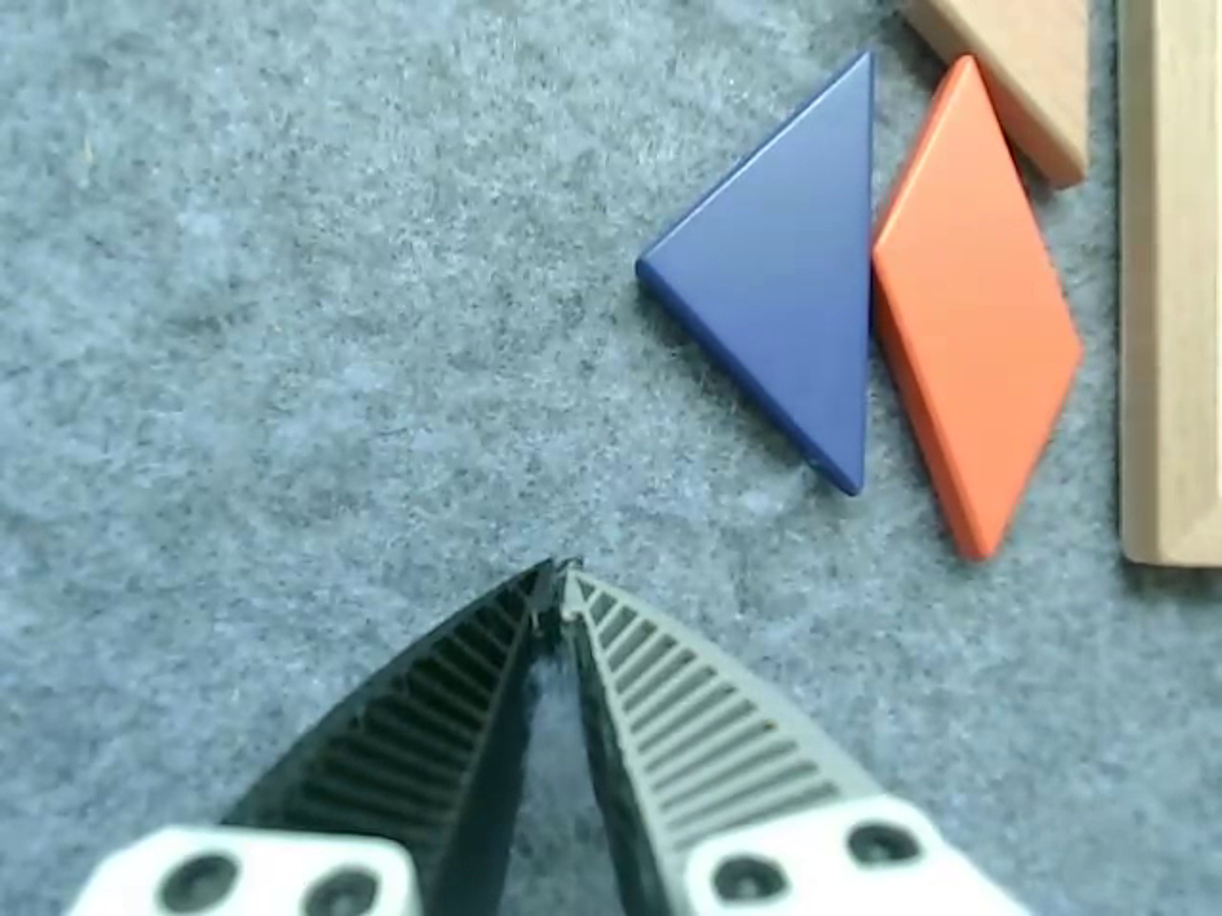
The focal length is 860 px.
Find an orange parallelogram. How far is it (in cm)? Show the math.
Pixel: (974, 317)
Edge pixels: (881, 340), (1059, 276)
Size in pixels = sqrt((1059 - 881)^2 + (340 - 276)^2) = 189 px
Physical size: about 2.7 cm
Distance = focal length * physical size / size in pixels = 860 * 2.7 / 189 = 12.3 cm
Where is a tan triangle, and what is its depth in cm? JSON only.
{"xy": [1022, 58], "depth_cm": 12.7}
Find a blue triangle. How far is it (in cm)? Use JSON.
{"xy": [783, 306], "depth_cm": 12.5}
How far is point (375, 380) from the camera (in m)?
0.131
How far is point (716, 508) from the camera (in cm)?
13.2
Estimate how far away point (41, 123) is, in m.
0.130
